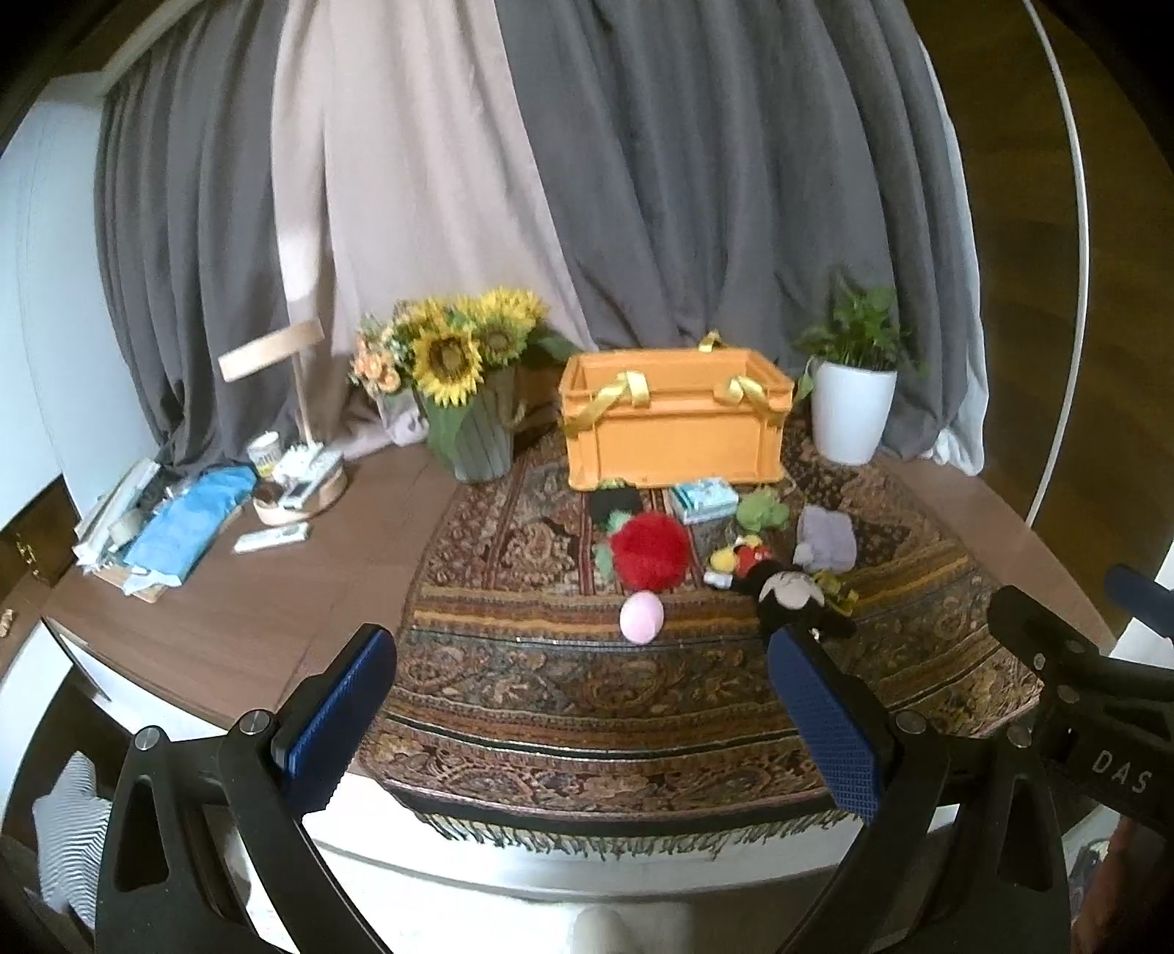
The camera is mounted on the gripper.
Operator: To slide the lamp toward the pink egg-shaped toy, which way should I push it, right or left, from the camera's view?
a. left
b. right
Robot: b.
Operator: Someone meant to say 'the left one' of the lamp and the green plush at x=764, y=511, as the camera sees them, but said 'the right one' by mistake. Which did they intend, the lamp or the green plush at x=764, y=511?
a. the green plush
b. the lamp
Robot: b.
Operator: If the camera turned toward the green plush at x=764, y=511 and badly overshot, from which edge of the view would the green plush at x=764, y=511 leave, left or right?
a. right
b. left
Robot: b.
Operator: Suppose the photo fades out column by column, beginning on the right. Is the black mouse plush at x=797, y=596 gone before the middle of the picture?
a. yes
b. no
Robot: a.
